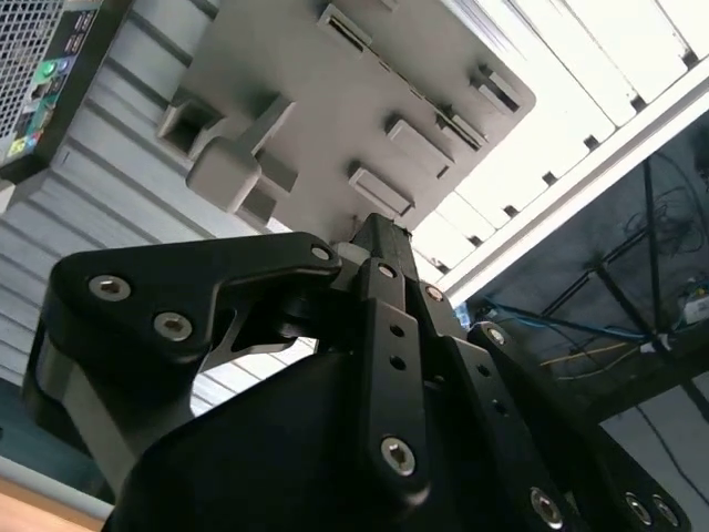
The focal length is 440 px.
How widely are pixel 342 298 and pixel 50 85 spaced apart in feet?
1.021

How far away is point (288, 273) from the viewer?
0.104 metres

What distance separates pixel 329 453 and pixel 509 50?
323 mm

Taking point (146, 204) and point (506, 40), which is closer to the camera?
point (506, 40)

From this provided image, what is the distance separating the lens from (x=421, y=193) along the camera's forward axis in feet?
1.190

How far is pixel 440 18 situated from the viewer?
29.6 cm

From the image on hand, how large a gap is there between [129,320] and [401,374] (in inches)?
1.92

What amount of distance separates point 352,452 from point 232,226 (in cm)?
35.3

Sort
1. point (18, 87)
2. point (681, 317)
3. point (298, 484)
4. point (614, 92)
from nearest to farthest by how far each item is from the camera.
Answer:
point (298, 484) → point (18, 87) → point (614, 92) → point (681, 317)

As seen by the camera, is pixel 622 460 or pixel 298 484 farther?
pixel 622 460

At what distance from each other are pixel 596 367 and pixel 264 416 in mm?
1727

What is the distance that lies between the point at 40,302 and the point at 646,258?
1475 mm

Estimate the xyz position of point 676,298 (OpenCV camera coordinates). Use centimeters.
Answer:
(104.8, 11.6, 140.5)

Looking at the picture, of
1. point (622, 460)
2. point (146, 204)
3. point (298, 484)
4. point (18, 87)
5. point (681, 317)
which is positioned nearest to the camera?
point (298, 484)

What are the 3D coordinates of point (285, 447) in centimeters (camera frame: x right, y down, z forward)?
(-1.0, 2.8, 6.7)

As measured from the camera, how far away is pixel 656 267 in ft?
3.779

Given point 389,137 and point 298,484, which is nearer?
point 298,484

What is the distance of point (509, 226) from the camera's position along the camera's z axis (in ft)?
1.258

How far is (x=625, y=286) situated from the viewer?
1355 millimetres

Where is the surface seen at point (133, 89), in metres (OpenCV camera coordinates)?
(-0.169, -0.134, 0.335)

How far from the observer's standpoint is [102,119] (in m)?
0.348

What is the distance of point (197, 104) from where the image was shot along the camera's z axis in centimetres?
32.6

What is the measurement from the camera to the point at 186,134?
0.323 meters
